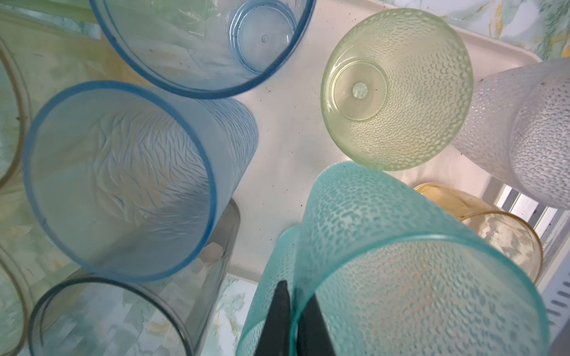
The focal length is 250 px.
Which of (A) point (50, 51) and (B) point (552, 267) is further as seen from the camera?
(B) point (552, 267)

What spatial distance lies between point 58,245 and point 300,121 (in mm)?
180

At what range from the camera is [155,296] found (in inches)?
4.71

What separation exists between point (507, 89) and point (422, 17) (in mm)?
67

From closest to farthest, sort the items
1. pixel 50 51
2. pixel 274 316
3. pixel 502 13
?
pixel 274 316, pixel 50 51, pixel 502 13

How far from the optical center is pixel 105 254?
0.387 feet

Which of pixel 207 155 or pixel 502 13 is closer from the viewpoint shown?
pixel 207 155

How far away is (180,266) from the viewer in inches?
4.48

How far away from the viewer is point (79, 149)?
4.49 inches

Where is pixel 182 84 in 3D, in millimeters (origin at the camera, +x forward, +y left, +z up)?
(93, 39, 34)

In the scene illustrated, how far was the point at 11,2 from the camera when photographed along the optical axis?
9.2 cm

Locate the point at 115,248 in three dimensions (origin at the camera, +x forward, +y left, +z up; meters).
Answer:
(0.120, 0.079, -0.030)

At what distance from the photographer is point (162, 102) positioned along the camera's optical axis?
0.090 m

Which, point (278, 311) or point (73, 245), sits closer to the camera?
point (278, 311)

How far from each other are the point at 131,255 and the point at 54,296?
0.148 ft

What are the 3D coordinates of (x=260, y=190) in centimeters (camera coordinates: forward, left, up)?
(25.2, 2.3, -1.0)

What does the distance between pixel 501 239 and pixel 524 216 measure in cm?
11.4

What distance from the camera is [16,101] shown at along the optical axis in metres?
0.097

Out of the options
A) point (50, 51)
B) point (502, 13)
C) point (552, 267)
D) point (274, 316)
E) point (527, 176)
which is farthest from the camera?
point (552, 267)

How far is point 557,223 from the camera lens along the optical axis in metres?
0.239

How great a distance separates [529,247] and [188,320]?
0.213 m

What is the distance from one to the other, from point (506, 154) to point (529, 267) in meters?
0.090

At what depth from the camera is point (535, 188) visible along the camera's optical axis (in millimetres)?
131
